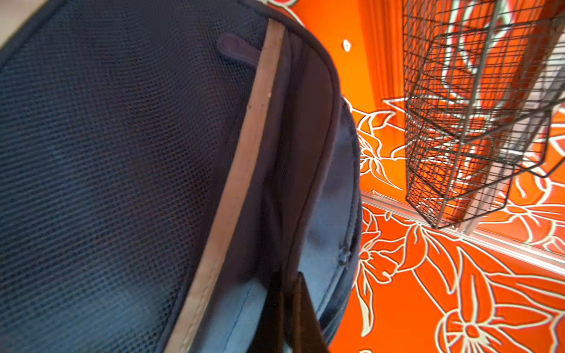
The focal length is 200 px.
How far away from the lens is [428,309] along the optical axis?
56.8cm

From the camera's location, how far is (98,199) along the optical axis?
0.079 meters

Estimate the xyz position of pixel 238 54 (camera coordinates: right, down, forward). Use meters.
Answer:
(-0.026, -0.059, 0.108)

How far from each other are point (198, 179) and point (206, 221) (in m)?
0.019

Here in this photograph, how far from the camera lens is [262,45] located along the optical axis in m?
0.109

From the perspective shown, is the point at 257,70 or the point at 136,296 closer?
the point at 136,296

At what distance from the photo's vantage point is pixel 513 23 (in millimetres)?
223

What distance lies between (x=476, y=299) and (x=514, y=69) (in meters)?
0.570

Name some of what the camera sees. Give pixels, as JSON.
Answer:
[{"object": "bag", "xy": [321, 244]}]

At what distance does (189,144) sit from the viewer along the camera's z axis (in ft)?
0.316

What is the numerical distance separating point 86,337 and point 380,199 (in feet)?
2.650

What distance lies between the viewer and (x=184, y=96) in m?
0.099

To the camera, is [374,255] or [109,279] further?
[374,255]

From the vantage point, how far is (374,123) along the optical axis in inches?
18.53

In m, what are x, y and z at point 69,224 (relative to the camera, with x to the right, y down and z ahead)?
(-0.082, 0.019, 0.075)

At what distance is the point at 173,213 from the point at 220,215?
0.020 metres

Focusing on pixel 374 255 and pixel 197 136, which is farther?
pixel 374 255

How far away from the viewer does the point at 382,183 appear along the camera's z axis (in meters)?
0.670
